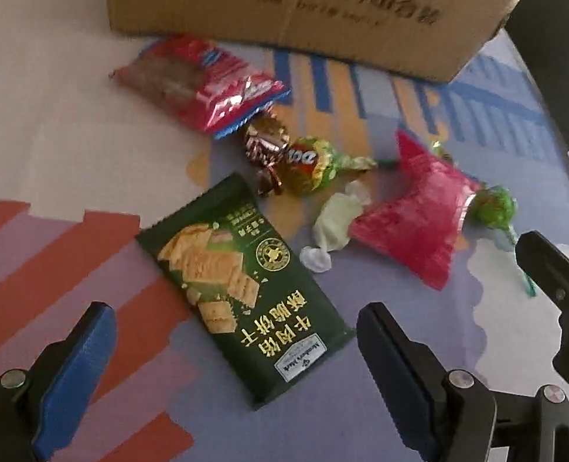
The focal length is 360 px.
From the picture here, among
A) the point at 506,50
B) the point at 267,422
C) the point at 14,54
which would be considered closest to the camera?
the point at 267,422

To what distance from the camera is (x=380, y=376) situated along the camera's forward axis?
95 mm

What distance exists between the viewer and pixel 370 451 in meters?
0.14

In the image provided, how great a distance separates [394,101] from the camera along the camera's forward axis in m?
0.21

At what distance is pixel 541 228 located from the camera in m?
0.21

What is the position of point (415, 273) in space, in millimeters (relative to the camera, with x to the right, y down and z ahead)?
(65, 22, 171)

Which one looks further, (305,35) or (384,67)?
(384,67)

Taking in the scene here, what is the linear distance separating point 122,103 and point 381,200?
14.1cm

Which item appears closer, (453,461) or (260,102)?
(453,461)

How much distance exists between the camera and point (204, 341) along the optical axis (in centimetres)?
13.5

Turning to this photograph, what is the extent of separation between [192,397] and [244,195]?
0.09 meters

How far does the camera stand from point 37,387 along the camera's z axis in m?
0.06

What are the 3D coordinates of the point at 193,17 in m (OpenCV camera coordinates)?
(-0.047, -0.117, 0.167)

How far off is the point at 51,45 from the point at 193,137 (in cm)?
11.6

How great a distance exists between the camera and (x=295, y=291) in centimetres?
14.0

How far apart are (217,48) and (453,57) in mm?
151

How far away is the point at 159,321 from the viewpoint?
0.436 feet
